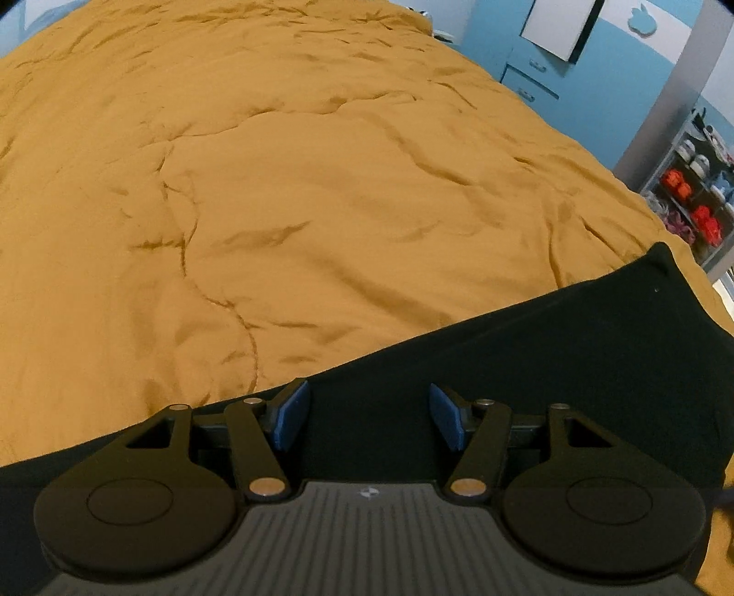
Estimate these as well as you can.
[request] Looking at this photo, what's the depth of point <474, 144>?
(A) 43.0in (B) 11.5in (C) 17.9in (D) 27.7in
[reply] B
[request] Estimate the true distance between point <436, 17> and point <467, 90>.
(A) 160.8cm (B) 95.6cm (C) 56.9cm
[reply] A
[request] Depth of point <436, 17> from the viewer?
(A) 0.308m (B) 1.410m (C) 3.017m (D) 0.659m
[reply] B
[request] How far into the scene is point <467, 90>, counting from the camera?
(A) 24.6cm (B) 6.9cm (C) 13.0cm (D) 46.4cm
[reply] D
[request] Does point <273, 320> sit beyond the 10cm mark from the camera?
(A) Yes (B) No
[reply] A
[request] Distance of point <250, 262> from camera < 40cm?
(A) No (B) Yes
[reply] B
